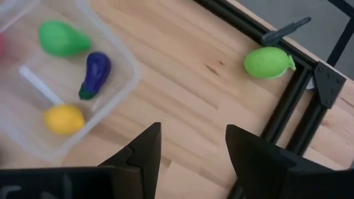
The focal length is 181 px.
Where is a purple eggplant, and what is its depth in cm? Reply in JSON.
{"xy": [95, 74], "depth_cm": 25.5}
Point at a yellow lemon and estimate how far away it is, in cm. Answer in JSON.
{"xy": [65, 119], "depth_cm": 24.4}
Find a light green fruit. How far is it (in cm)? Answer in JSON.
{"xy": [267, 62], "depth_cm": 27.9}
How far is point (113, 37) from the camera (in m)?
0.292
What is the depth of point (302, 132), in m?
0.312
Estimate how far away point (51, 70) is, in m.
0.280
